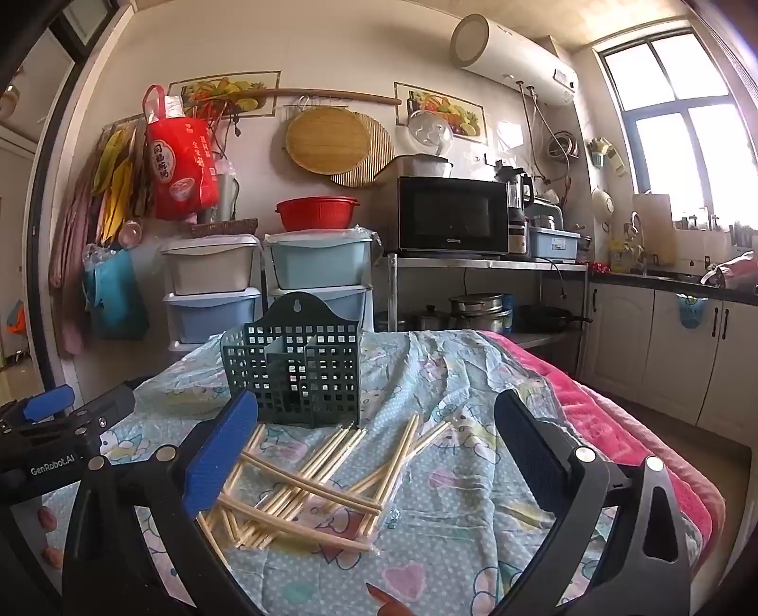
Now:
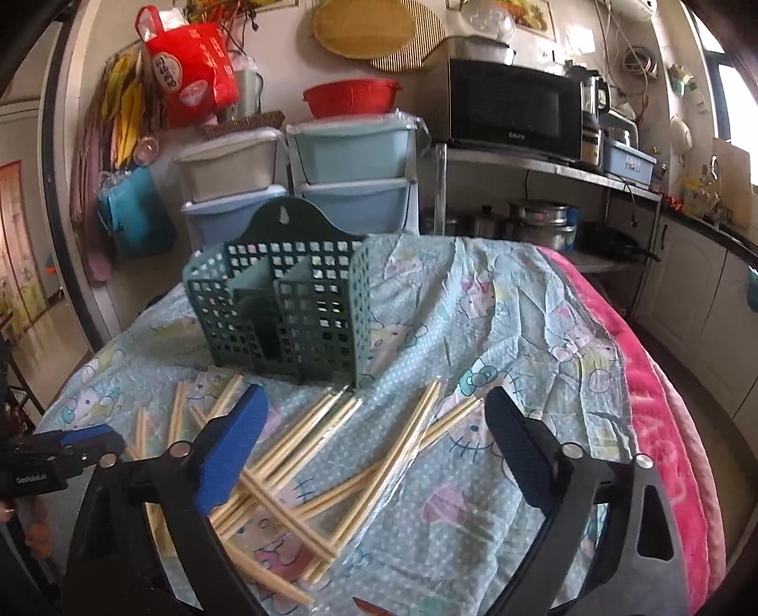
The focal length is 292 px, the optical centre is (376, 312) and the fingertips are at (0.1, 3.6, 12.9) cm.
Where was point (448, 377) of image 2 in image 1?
[423, 412]
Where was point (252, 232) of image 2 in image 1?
[268, 317]
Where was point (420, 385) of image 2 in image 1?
[404, 420]
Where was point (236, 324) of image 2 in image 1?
[263, 383]
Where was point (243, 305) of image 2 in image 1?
[272, 367]
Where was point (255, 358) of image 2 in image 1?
[277, 412]
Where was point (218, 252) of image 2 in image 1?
[240, 330]
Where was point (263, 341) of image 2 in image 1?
[285, 397]
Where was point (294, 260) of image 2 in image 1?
[304, 339]
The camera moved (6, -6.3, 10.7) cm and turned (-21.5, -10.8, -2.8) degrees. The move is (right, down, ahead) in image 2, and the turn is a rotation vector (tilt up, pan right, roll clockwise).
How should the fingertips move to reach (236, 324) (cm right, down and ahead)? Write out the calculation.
In image 1: (263, 383)
Lens distortion: small
Without the rotation = (263, 383) rotated by (21.5, 10.8, 2.8) degrees = (324, 267)
Parallax in x = 324 − 236 = 88 px
Pixels from centre = 324 − 376 = -52 px
Depth = (focal length × move right − pixels from centre × move ahead) ÷ parallax = (292 × 6 − (-52) × 10.7) ÷ 88 = (1752 − (-556.4)) ÷ 88 = 2308.4 ÷ 88 = 26.2 cm
Right of the camera ≈ -13.7 cm
Down from the camera ≈ 1.2 cm
From the fingertips = (right, down, depth) − fingertips = (-13.7, 1.2, 26.2) − (0.1, 3.6, 12.9) = (-13.8, -2.4, 13.3) cm
Between the fingers? no
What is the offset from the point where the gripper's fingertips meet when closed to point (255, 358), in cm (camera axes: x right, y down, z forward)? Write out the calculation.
In image 1: (277, 412)
Lens distortion: small
Without the rotation = (277, 412) rotated by (21.5, 10.8, 2.8) degrees = (337, 294)
Parallax in x = 337 − 255 = 82 px
Pixels from centre = 337 − 376 = -39 px
Depth = (focal length × move right − pixels from centre × move ahead) ÷ parallax = (292 × 6 − (-39) × 10.7) ÷ 82 = (1752 − (-417.3)) ÷ 82 = 2169.3 ÷ 82 = 26.5 cm
Right of the camera ≈ -11.8 cm
Down from the camera ≈ 4.6 cm
From the fingertips = (right, down, depth) − fingertips = (-11.8, 4.6, 26.5) − (0.1, 3.6, 12.9) = (-11.9, 1.0, 13.6) cm
Between the fingers? no
